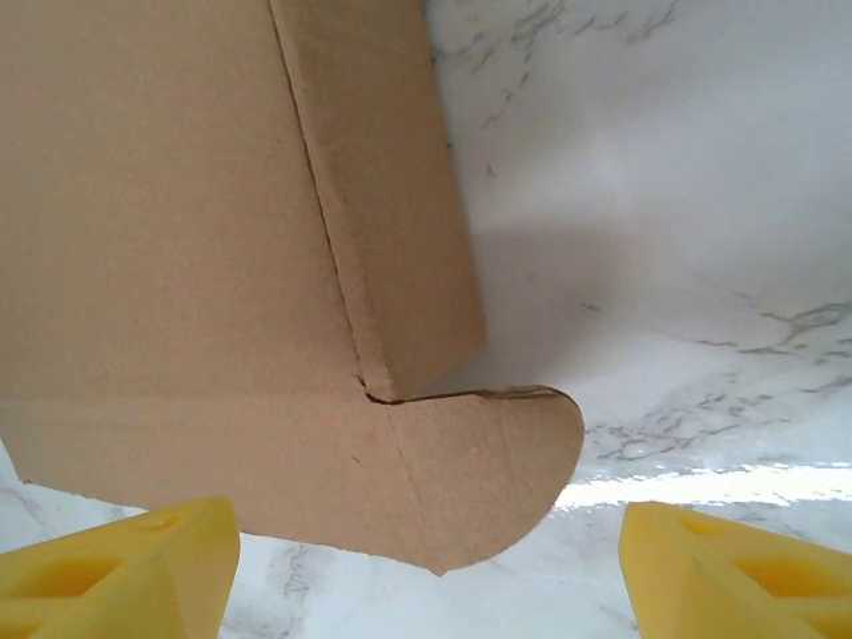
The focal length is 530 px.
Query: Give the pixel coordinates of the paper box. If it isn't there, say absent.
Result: (175, 226)
